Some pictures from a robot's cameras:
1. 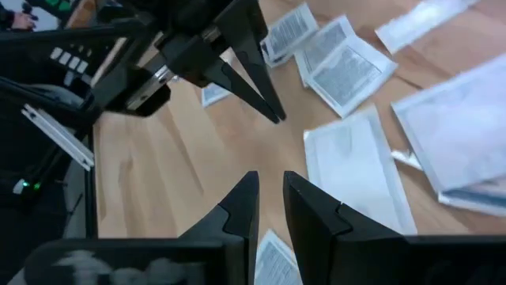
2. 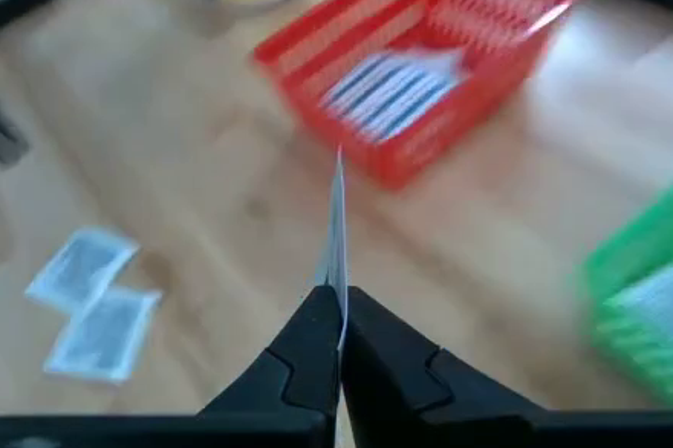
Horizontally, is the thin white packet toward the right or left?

Left

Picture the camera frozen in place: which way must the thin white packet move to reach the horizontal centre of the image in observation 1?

Left

